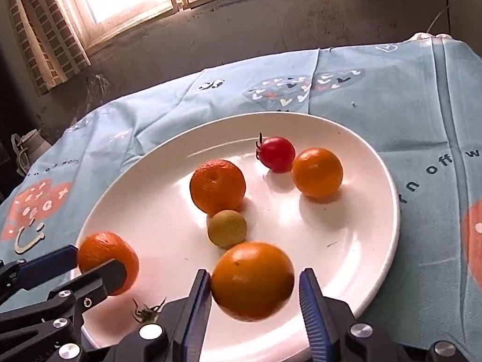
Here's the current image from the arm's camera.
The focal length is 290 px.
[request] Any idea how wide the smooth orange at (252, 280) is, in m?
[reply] 0.031
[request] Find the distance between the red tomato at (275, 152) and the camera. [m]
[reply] 0.243
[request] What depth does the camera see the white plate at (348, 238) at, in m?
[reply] 0.182
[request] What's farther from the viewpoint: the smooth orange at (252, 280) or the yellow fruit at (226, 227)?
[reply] yellow fruit
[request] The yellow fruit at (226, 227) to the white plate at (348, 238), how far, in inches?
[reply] 3.3
